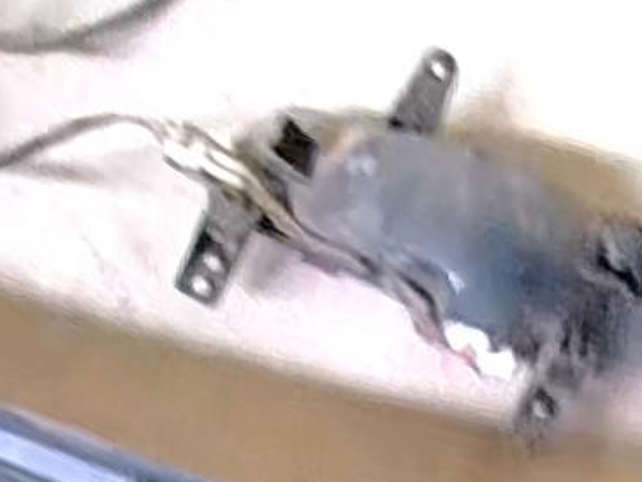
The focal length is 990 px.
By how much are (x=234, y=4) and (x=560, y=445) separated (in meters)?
0.321

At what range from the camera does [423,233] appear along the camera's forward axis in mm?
447

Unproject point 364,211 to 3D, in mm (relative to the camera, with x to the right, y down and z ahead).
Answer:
(21, -13, 465)

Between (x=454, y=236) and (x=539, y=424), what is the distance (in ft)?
0.320

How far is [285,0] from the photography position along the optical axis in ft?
1.984

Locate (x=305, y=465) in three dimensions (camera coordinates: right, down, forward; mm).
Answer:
(-8, 113, 492)

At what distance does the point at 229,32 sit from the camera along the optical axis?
59.8cm

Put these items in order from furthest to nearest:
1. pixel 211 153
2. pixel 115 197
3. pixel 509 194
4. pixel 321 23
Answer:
pixel 321 23 → pixel 115 197 → pixel 211 153 → pixel 509 194

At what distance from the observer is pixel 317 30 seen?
0.600 metres

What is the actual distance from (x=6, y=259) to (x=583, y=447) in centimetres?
31.3

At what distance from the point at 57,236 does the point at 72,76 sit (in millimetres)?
102

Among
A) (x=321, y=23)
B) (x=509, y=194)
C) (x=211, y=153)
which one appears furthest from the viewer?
(x=321, y=23)

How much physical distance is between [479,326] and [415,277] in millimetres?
40

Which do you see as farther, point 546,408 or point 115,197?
point 115,197

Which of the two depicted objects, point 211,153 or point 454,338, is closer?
point 454,338

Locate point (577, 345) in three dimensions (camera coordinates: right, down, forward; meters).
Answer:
(0.117, 0.047, 0.440)

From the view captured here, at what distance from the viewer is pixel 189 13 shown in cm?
60.2

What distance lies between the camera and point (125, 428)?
0.513 metres

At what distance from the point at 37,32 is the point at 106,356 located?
7.61 inches

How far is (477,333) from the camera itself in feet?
1.434

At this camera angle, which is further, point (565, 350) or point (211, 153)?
point (211, 153)

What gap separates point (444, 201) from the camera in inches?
17.22

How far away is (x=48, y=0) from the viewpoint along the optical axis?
0.586 m
